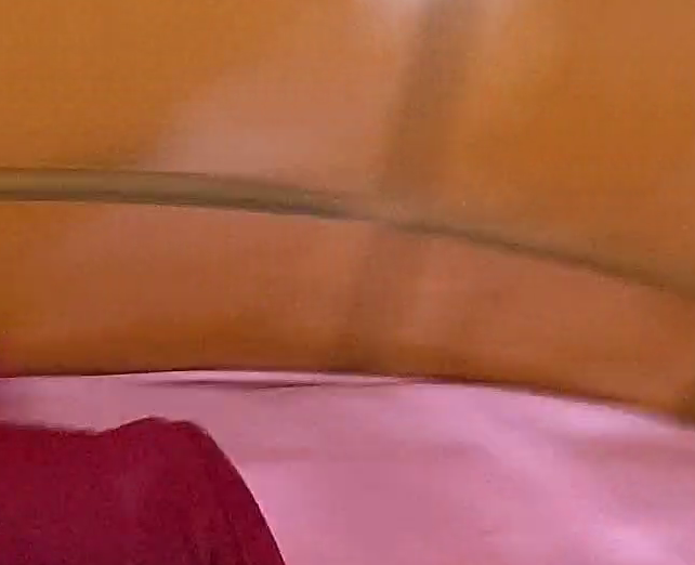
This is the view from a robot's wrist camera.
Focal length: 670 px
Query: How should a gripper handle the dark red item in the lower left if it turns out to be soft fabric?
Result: Pinch a fold of it gently and lift slowly so it doesn't snag or drag other things along.
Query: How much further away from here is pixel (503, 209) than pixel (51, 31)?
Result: by 12.3 cm
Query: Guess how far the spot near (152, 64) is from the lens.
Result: It's roughly 37.2 cm from the lens.
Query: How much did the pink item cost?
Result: The photo doesn't show its price, so I can't tell.
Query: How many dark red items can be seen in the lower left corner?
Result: There is one dark red item there.
